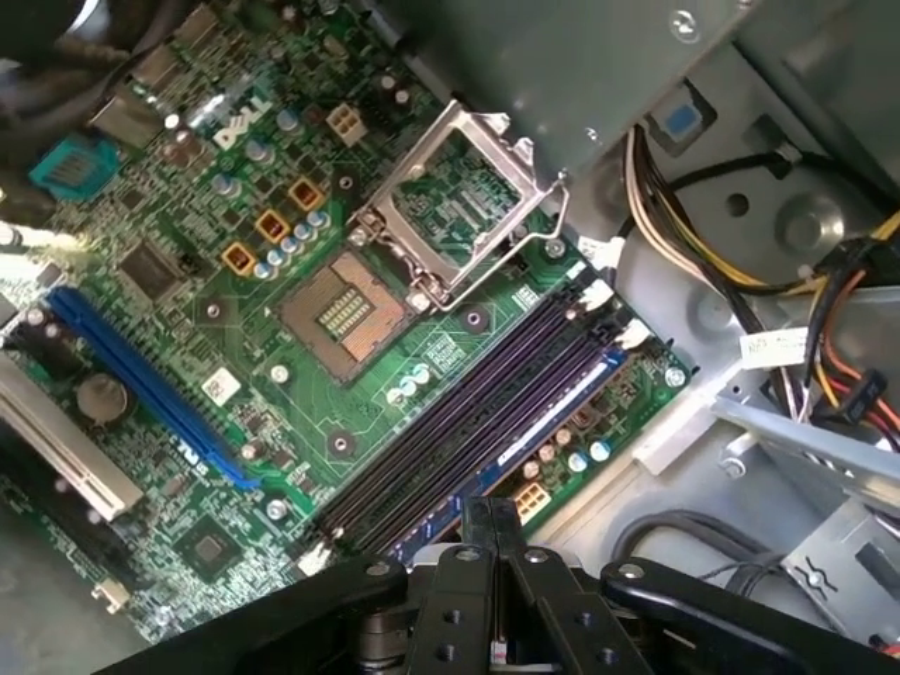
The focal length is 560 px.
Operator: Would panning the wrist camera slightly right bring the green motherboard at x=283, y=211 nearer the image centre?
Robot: no
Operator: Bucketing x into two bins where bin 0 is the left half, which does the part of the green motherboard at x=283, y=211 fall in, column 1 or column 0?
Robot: column 0
